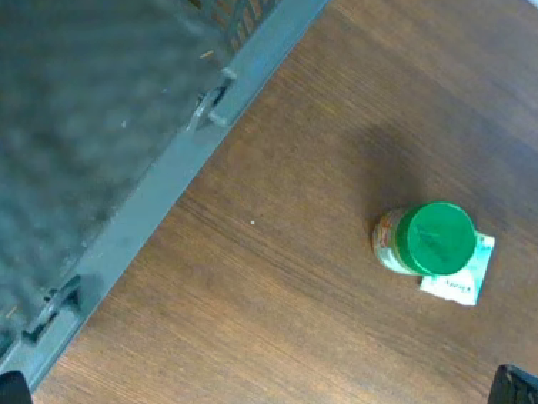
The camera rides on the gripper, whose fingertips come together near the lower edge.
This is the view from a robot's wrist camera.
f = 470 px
The jar sits on which side of the fingers, left or right?
I'm going with right.
How far must the jaws travel forward to reach the level of the jar?
That'd be 292 mm.
